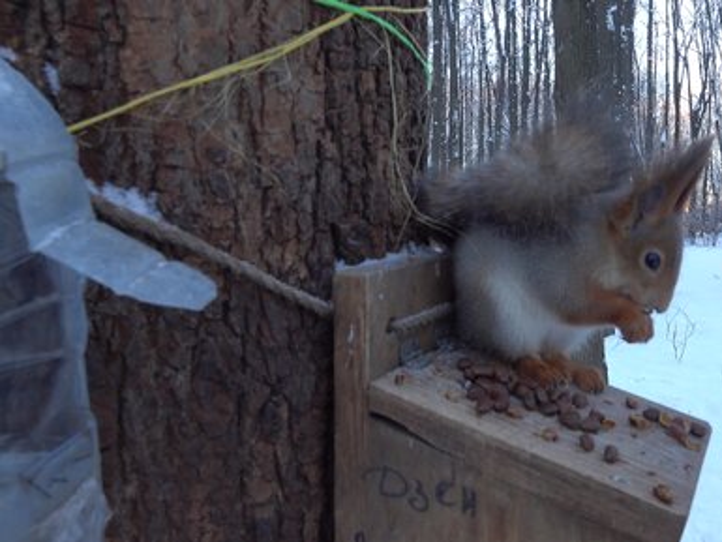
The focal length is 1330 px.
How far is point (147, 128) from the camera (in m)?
0.64
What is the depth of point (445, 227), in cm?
79.2
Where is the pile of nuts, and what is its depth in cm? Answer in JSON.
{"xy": [567, 411], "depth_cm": 72.9}
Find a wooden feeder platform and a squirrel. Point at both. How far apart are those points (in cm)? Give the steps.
Wooden feeder platform: at (473, 451), depth: about 67.9 cm
Squirrel: at (565, 244), depth: about 83.9 cm
Offset in the image plane: about 12.2 cm
Depth offset = 83.9 - 67.9 = 16.0 cm
Distance = sqrt(offset in the image plane^2 + depth offset^2) = sqrt(12.2^2 + 16.0^2) = 20.1 cm
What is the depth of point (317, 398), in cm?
69.8
